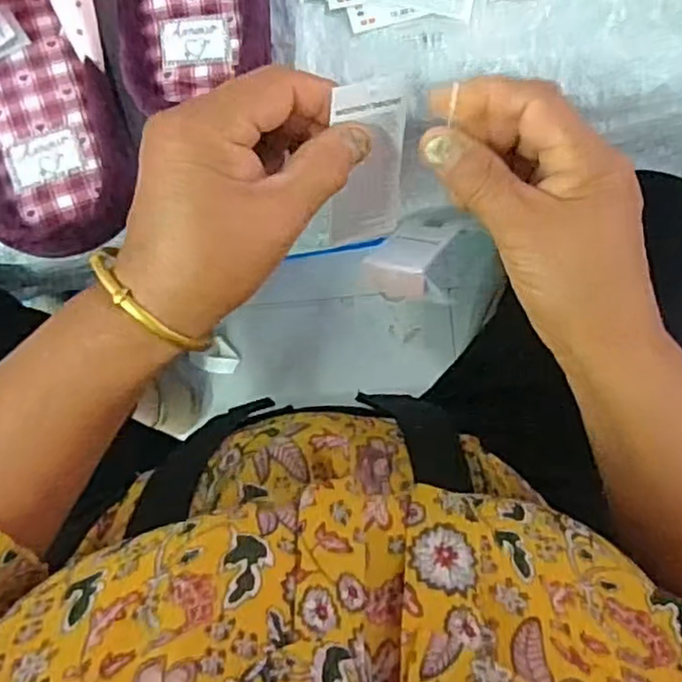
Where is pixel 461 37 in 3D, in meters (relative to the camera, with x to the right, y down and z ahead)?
(0.067, -0.170, 0.349)

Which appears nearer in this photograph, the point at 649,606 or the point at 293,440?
the point at 649,606

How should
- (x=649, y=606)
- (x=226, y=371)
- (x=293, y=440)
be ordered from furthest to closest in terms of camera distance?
(x=226, y=371)
(x=293, y=440)
(x=649, y=606)

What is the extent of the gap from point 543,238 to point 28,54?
10.66 inches

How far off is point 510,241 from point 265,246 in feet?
0.331

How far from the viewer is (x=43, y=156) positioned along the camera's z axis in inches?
13.23

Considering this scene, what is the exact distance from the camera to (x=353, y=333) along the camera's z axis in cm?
89.2

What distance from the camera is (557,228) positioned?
0.262 metres

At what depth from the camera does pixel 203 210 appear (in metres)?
0.262

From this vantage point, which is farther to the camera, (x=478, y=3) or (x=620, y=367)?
(x=478, y=3)

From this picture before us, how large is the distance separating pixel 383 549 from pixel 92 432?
126 mm

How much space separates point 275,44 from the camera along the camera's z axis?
0.357 m

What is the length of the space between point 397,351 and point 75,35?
0.618 metres

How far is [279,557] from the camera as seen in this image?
0.255m

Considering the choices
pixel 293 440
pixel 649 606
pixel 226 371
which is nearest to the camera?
pixel 649 606

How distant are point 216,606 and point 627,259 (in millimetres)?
196

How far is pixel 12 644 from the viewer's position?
23.5 cm

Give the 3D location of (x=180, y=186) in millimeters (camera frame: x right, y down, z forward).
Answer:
(-61, -62, 262)

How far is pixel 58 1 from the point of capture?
0.312 m

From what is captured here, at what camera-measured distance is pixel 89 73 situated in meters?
0.335

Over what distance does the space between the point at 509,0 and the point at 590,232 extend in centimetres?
17.3

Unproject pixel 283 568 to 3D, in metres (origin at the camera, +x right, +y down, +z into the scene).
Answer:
(-0.018, 0.075, 0.252)
